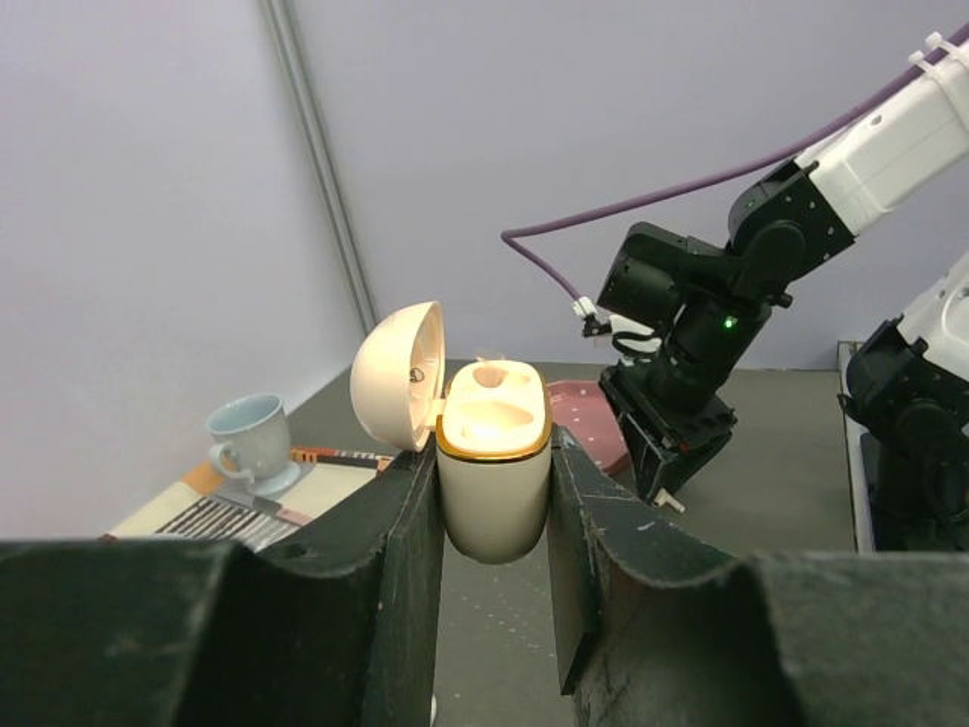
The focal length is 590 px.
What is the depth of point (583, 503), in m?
0.10
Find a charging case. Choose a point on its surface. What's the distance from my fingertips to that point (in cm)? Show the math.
Where the fingertips would meet: at (496, 440), depth ≈ 14.9 cm
Charging case: at (489, 423), depth ≈ 11.7 cm
Forward = object depth − fingertip depth = 11.7 − 14.9 = -3.2 cm
Right of the fingertips ≈ -0.1 cm
Down from the fingertips ≈ -0.7 cm
Distance = √(forward² + right² + down²) = √((-3.2)² + (-0.1)² + (-0.7)²) = 3.3 cm
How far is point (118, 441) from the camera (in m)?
0.67
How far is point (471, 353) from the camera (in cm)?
98.6
